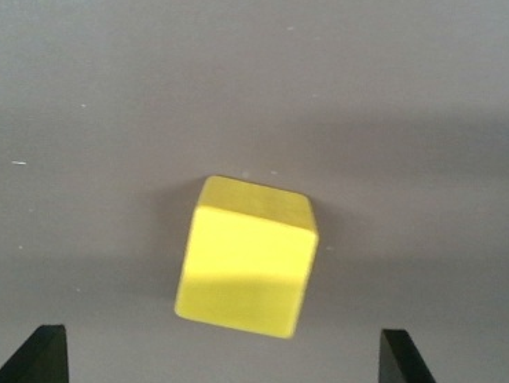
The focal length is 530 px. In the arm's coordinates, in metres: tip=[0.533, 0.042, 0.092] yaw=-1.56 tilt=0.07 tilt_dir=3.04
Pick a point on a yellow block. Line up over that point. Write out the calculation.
Yellow block: pixel (248, 256)
Going straight down, the gripper lands at: (236, 274)
Error right in the image ≈ 0.005 m
Error up in the image ≈ 0.008 m
Image right, in the arm's axes = (cos(yaw), sin(yaw)) = (cos(-1.56), sin(-1.56)) = (0.011, -1.000)
Image up, in the arm's axes = (-sin(yaw), cos(yaw)) = (1.000, 0.011)
Move = error right × image right + error up × image up = 0.005 × (0.011, -1.000) + 0.008 × (1.000, 0.011) = (0.008, -0.005) m
Goal = tip + move = (0.533, 0.042) + (0.008, -0.005) = (0.541, 0.037) m
Length of the move = √(0.008² + (-0.005)²) = 0.009 m
Lined up to begin with (within 0.02 m)? 0.009 < 0.02, so yes
